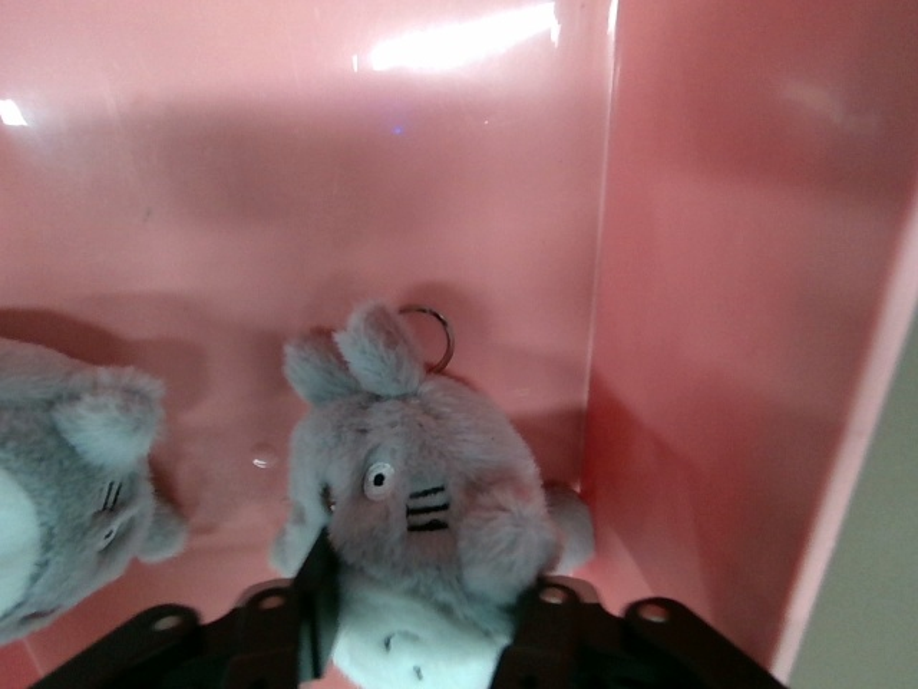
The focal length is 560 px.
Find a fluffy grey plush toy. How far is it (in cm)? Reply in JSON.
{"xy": [419, 477], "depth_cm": 13.0}
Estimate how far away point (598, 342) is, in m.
0.167
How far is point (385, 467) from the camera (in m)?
0.133
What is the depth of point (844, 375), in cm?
7.6
